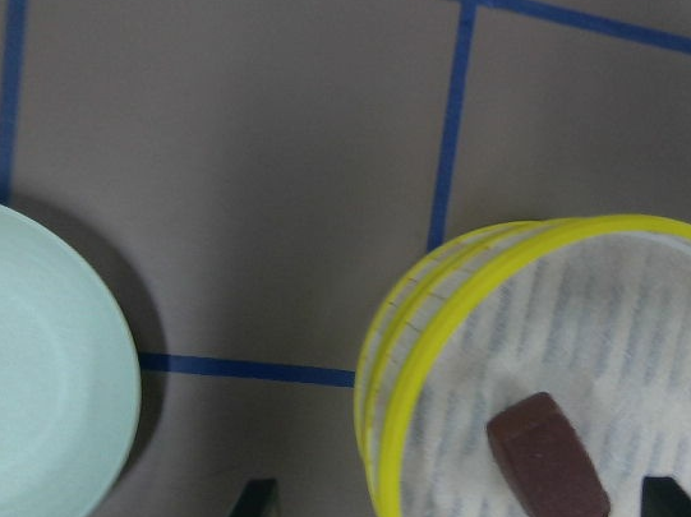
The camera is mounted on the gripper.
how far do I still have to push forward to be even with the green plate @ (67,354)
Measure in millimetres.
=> 169 mm forward.
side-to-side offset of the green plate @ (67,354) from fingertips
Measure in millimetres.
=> Roughly 203 mm to the left for the green plate @ (67,354).
